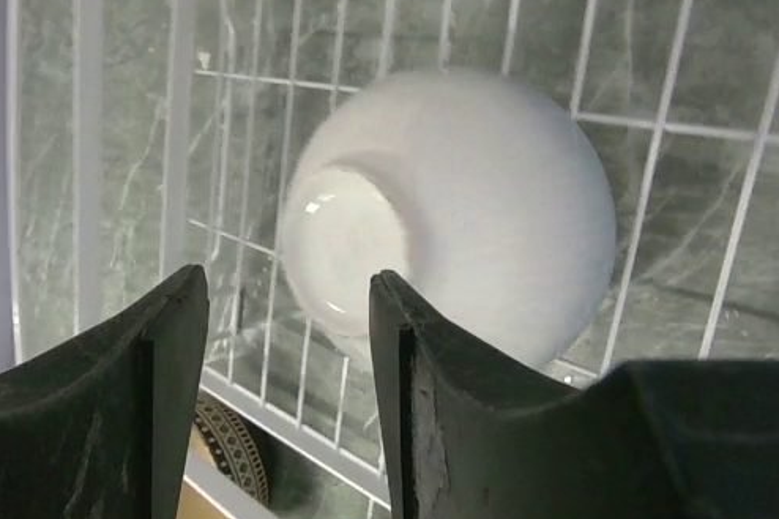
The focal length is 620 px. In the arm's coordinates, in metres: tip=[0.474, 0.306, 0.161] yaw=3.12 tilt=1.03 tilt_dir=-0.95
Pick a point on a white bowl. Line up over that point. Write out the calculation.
White bowl: at (451, 179)
Where the gripper would land: (391, 254)
Offset right in the image: about 0.011 m
Offset up in the image: about 0.020 m
Image right, in the arm's axes = (cos(yaw), sin(yaw)) = (cos(3.12), sin(3.12)) = (-1.000, 0.022)
Image up, in the arm's axes = (-sin(yaw), cos(yaw)) = (-0.022, -1.000)
Move = offset right * image right + offset up * image up = 0.011 * (-1.000, 0.022) + 0.020 * (-0.022, -1.000) = (-0.011, -0.020) m
New position = tip + move = (0.474, 0.306) + (-0.011, -0.020) = (0.463, 0.286) m
Length of the move = sqrt((-0.011)^2 + (-0.020)^2) = 0.023 m
Already lined up (within 0.02 m)? 0.023 >= 0.02, so no
